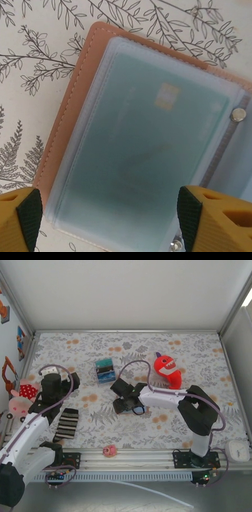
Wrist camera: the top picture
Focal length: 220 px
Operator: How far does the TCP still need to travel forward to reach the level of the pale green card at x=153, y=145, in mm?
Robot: The pale green card at x=153, y=145 is 18 mm ahead.
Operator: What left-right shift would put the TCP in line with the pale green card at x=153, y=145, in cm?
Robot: Roughly 2.0 cm to the right.
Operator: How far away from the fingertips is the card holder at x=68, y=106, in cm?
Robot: It's 4.8 cm.
